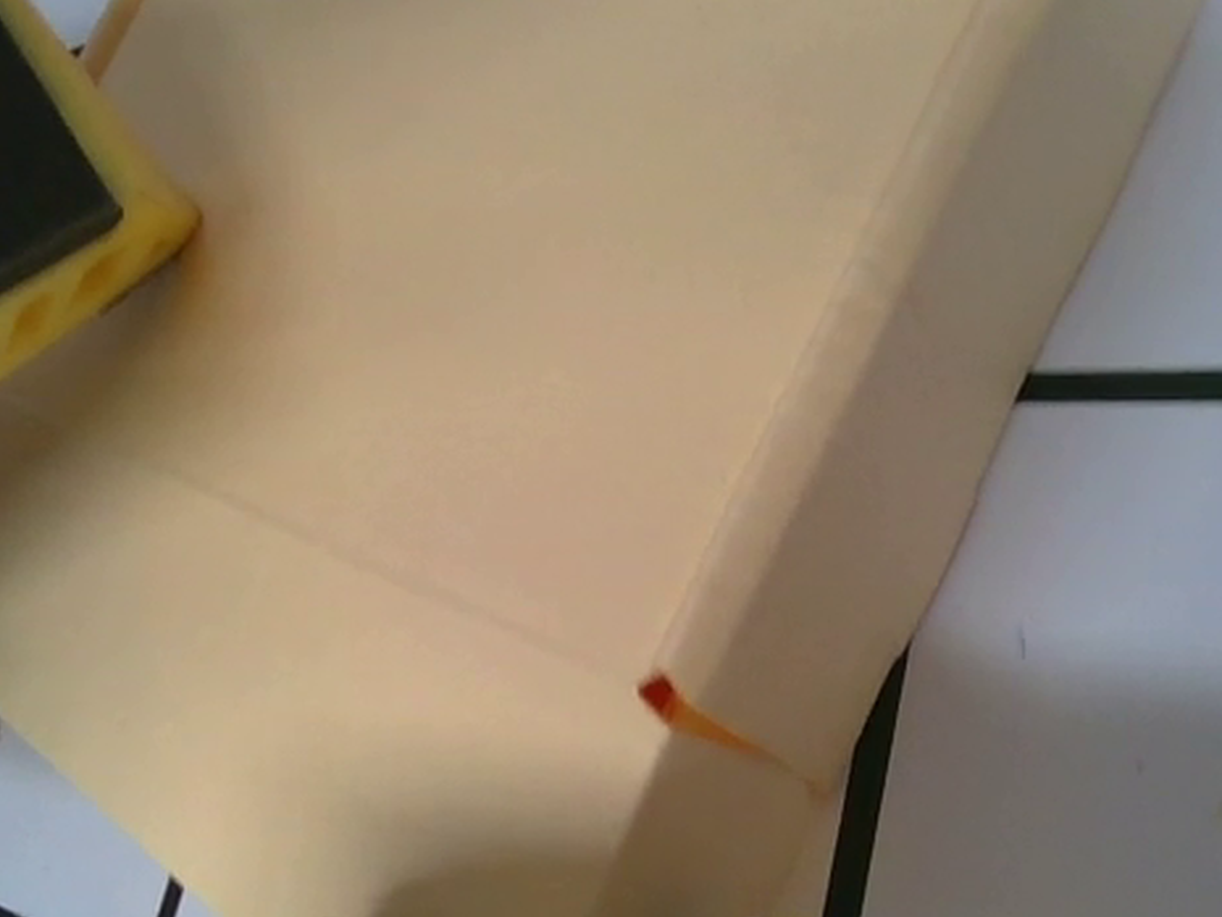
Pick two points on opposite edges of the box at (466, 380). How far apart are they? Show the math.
Actual size ≈ 10.5 cm
Edge pixels: (190, 253), (935, 595)
Size in pixels = √((935 − 190)² + (595 − 253)²) = 820 px
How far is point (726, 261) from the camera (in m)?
0.095
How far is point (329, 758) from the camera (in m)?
0.104
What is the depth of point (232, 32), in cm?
15.0
